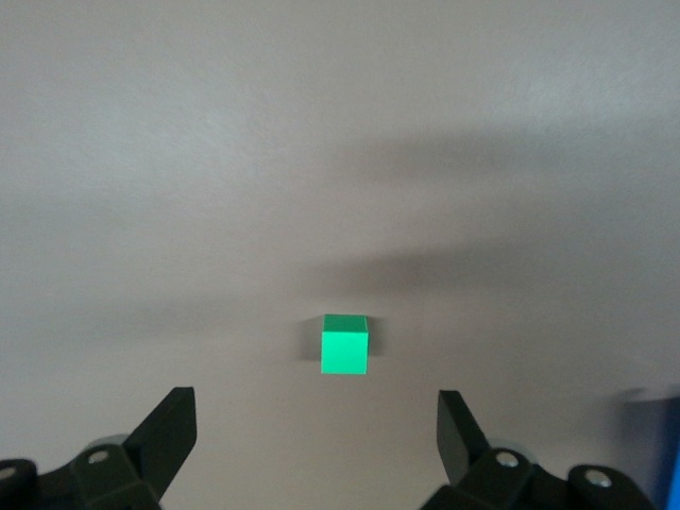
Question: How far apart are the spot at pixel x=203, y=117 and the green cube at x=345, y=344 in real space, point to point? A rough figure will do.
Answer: 0.20 metres

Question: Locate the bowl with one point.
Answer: not in this picture

